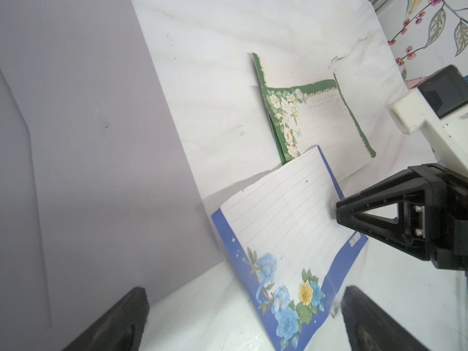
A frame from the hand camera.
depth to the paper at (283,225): 192 millimetres.
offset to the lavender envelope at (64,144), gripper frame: 106 millimetres left, 51 millimetres up, 55 millimetres forward.
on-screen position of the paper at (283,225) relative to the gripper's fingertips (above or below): Above.
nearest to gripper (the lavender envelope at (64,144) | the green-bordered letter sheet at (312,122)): The lavender envelope.
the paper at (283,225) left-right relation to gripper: Right.
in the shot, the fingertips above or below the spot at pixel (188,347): Above.
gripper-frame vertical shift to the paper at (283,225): 32 millimetres down.
